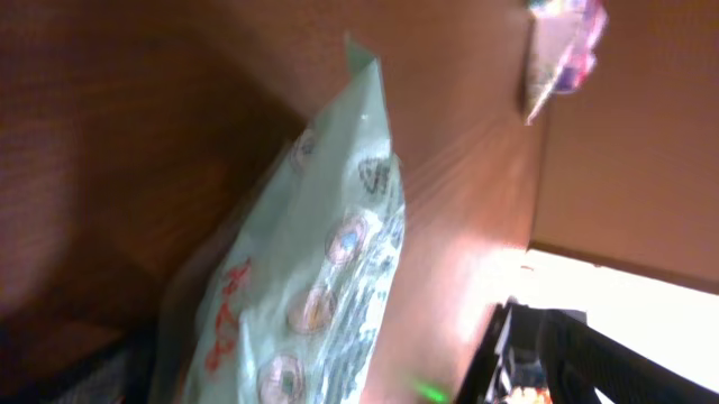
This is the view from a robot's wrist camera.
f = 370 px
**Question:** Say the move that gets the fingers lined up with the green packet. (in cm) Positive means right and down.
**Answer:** [-1.6, -1.1]

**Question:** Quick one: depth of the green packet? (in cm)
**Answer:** 8.6

